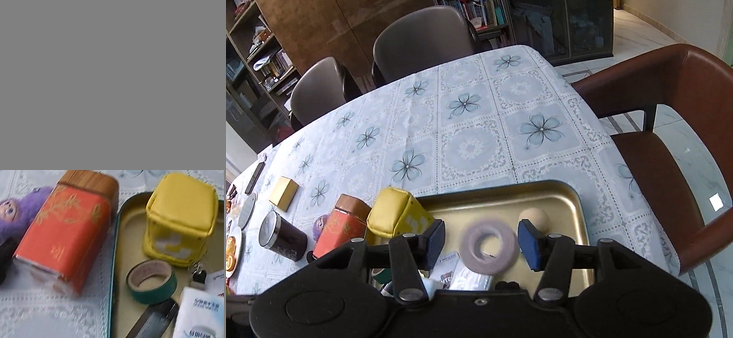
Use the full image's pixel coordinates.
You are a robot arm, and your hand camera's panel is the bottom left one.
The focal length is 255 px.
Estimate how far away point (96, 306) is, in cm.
26.1
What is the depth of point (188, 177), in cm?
23.8
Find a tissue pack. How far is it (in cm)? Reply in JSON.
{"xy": [200, 328], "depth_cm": 23.6}
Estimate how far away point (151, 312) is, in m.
0.243
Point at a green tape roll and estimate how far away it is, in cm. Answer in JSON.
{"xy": [152, 282], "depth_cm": 25.4}
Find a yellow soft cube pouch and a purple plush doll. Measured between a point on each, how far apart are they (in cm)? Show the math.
Yellow soft cube pouch: pixel (183, 223), depth ≈ 22.1 cm
Purple plush doll: pixel (14, 216), depth ≈ 24.8 cm
Difference across the image ≈ 18.0 cm
Depth difference = 24.8 - 22.1 = 2.7 cm
Total distance = sqrt(difference across the image^2 + depth difference^2) = sqrt(18.0^2 + 2.7^2) = 18.2 cm
